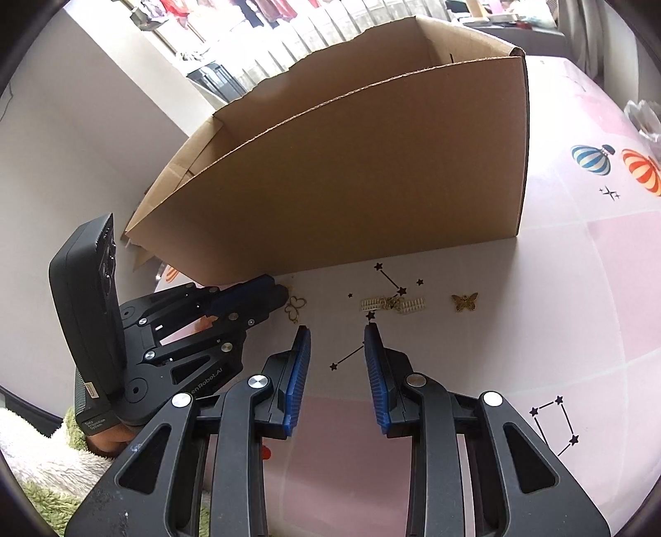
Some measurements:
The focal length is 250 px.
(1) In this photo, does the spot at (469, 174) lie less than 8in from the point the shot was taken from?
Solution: Yes.
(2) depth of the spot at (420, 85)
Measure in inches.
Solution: 2.5in.
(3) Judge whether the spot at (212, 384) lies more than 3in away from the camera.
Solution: Yes.
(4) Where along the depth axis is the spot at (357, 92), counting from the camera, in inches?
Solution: 2.8in.
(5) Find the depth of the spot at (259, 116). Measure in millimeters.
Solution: 281mm.
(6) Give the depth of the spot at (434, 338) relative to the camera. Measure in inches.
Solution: 5.1in.
